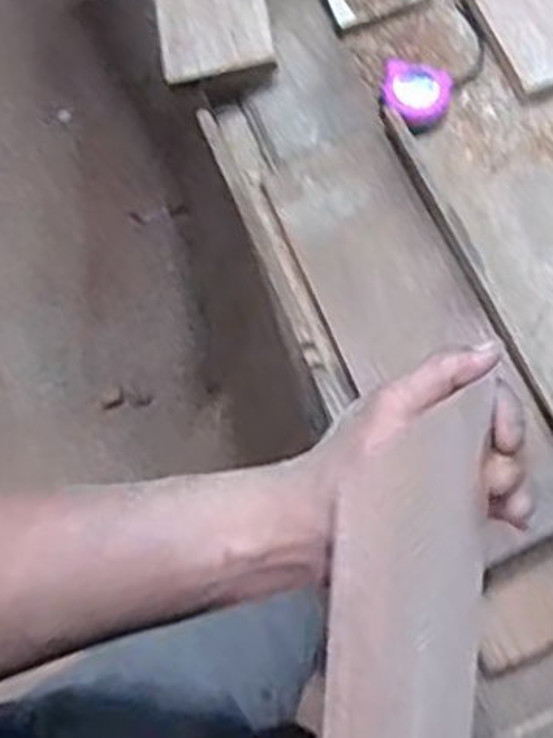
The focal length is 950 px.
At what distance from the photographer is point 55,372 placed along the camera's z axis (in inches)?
64.36

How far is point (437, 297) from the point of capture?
0.821 m

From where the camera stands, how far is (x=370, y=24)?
963 mm

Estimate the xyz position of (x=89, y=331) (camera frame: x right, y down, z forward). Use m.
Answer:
(-0.309, -0.070, 1.632)

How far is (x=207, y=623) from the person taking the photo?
726 mm

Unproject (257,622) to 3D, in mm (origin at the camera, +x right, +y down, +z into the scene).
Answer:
(-12, 185, 782)

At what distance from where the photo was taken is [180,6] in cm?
88.9

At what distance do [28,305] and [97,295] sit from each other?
0.391 ft

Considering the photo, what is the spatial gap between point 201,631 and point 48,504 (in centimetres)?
28.6

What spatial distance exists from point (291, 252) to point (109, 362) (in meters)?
0.841

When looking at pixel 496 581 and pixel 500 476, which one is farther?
pixel 496 581

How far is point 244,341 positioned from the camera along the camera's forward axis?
1.571 meters

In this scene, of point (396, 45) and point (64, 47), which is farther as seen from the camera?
point (64, 47)

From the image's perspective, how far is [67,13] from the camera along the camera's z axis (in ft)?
5.601

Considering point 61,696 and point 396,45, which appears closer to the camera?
point 61,696

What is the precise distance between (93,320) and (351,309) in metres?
0.882

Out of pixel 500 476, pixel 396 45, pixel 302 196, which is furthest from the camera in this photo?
pixel 396 45

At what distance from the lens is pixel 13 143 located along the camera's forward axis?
1716 mm

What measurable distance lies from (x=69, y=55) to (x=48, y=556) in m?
1.441

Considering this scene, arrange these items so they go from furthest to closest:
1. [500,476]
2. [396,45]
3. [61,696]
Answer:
1. [396,45]
2. [61,696]
3. [500,476]

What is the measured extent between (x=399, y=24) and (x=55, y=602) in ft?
2.366

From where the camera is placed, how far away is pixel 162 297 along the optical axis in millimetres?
1612

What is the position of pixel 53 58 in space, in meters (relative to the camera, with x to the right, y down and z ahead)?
(-0.415, -0.574, 1.716)
